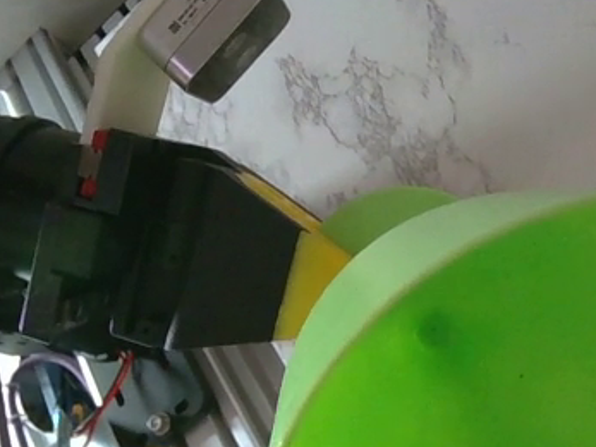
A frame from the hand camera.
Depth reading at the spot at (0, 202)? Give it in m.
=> roughly 0.218 m
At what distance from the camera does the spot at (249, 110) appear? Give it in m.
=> roughly 0.470 m
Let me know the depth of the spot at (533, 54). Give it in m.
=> roughly 0.388 m
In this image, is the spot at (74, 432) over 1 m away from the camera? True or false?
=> false
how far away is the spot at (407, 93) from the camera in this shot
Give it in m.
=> roughly 0.417 m
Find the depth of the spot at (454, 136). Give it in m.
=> roughly 0.393 m
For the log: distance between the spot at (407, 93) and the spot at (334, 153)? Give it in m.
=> roughly 0.057 m
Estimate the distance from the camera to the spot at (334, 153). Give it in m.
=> roughly 0.427 m
